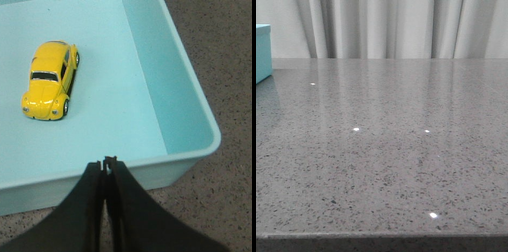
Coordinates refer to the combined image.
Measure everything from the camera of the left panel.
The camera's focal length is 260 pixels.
Please work out how wide the yellow beetle at (49, 81) is. A rough figure will do. -> About 5 cm.
For the yellow beetle at (49, 81) and the blue box at (186, 157), which is farther from the camera? -> The yellow beetle.
Need the yellow beetle at (49, 81)'s length. A rough figure will do. -> About 9 cm.
I'm wondering how far the yellow beetle at (49, 81) is from the blue box at (186, 157). A rough figure will do. -> About 17 cm.
